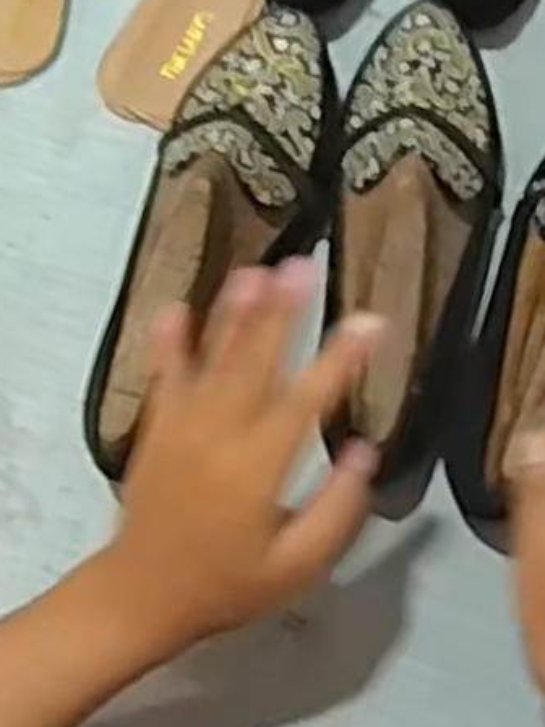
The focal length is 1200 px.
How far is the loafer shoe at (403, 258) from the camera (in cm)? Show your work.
Opposite edges: (436, 4), (381, 516)
Actual span across the line of sight: about 24.6 cm
Apparent span = sqrt((436 - 381)^2 + (516 - 4)^2) = 515 px
Distance from the camera = focal length * actual span / apparent span = 1200 * 24.6 / 515 = 57.3 cm
